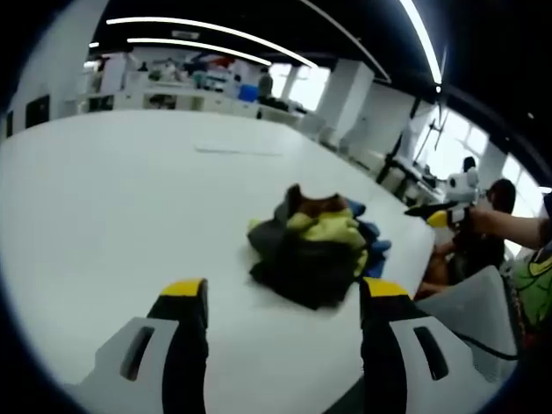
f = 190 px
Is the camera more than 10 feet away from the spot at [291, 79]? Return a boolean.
True
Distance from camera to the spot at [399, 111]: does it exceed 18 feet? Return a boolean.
False
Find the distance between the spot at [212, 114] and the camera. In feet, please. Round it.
3
